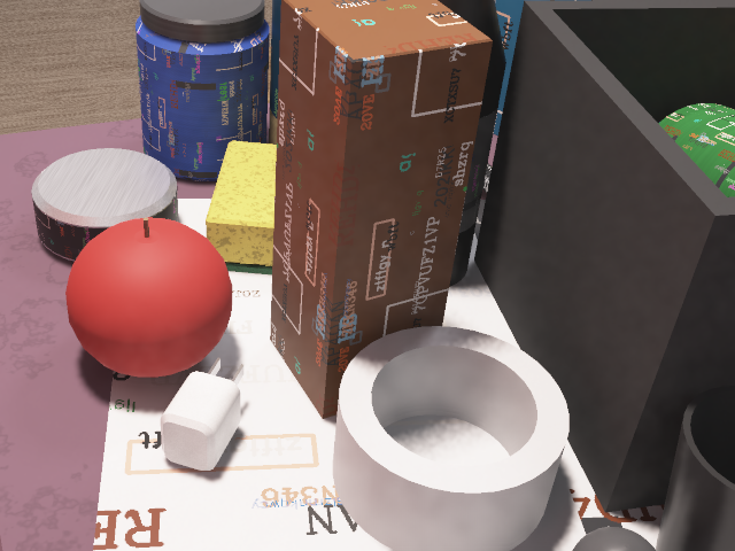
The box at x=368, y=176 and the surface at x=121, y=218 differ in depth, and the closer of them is the box at x=368, y=176.
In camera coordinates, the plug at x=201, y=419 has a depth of 43.5 cm.
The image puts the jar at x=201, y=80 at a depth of 60.1 cm.
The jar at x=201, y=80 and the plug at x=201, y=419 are 25.2 cm apart.
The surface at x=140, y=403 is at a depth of 48.4 cm.
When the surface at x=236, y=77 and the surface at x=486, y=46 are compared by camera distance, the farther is the surface at x=236, y=77.
